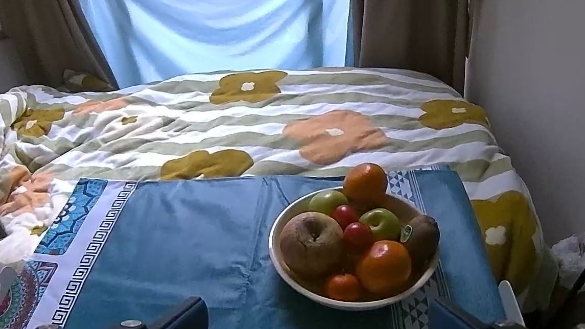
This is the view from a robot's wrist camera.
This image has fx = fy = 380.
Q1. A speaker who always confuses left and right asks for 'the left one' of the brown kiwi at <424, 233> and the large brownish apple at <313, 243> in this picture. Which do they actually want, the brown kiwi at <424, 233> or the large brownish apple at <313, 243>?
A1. the brown kiwi

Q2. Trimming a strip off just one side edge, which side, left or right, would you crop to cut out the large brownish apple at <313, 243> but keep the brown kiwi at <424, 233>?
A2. left

